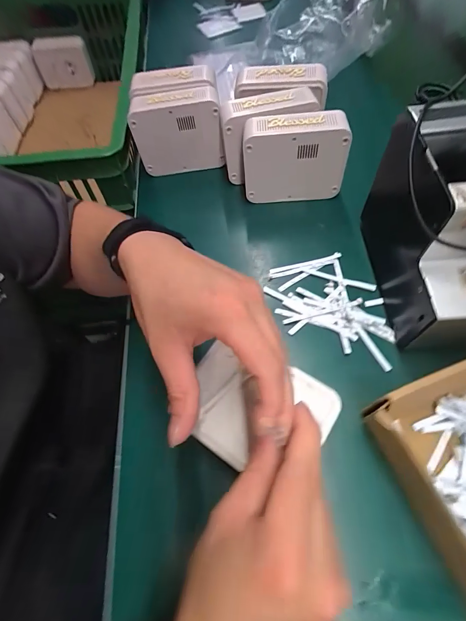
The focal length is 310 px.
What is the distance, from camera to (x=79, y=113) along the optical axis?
2.873ft

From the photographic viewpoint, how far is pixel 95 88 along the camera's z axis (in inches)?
32.97

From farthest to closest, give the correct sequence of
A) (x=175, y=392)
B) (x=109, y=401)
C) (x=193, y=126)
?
(x=109, y=401), (x=193, y=126), (x=175, y=392)

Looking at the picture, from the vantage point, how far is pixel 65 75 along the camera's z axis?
2.626 feet

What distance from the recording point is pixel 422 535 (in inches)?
9.67

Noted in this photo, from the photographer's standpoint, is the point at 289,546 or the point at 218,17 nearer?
the point at 289,546

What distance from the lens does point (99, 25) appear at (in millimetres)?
755

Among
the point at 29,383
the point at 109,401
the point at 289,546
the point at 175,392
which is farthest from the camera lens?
the point at 109,401

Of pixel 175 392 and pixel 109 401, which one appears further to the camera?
pixel 109 401

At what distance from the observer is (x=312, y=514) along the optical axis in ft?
0.500

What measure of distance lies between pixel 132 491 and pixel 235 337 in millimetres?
233

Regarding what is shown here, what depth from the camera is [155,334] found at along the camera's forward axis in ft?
0.637

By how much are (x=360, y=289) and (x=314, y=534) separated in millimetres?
268

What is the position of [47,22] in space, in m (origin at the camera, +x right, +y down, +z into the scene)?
(-0.461, -0.716, 0.763)

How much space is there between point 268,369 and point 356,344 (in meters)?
0.186

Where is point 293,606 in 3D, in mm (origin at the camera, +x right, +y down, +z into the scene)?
(27, 133, 138)

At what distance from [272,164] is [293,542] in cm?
38.2

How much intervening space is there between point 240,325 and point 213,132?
14.33 inches

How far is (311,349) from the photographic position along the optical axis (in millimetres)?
329

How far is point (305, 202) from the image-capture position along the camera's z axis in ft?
1.424

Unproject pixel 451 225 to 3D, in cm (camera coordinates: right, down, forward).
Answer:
(16.5, -6.4, 23.2)

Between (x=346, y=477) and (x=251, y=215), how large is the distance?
34.3cm
